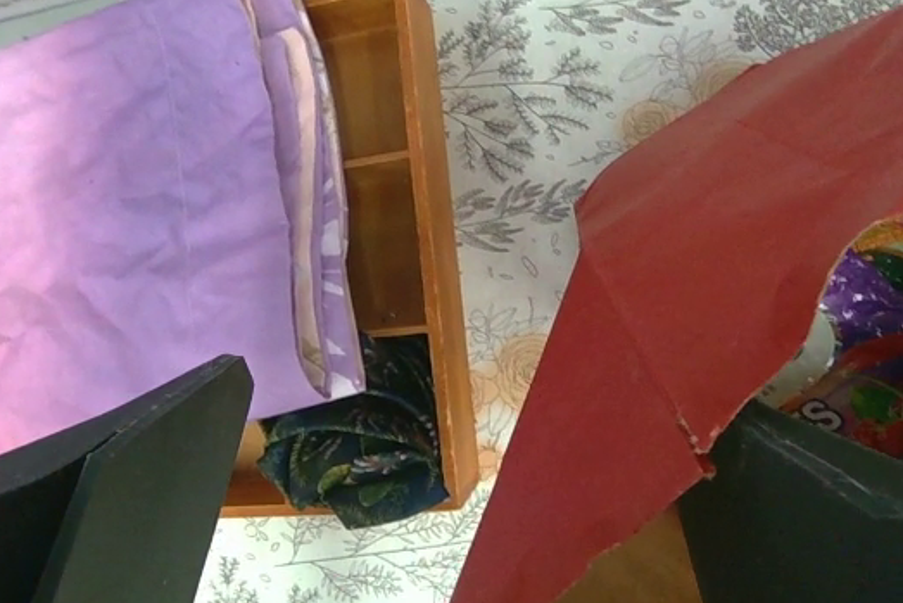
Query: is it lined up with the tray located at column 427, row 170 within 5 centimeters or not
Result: no
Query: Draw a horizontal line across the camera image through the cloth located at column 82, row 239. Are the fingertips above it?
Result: No.
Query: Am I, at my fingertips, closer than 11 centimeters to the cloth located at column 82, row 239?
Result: no
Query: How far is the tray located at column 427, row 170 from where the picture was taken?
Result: 32.4 centimeters, roughly.
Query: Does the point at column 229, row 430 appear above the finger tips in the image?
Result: No.
